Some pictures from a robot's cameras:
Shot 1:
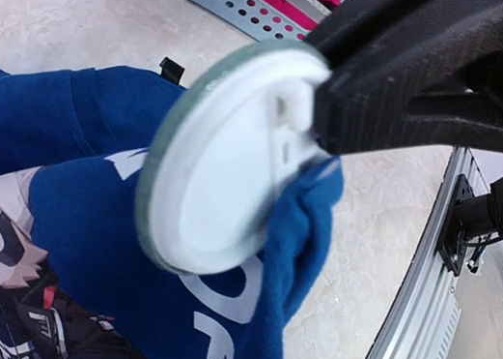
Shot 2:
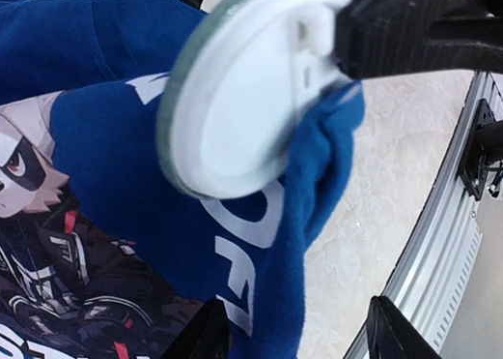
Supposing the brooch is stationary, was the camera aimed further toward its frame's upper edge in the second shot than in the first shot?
No.
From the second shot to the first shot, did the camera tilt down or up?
Up.
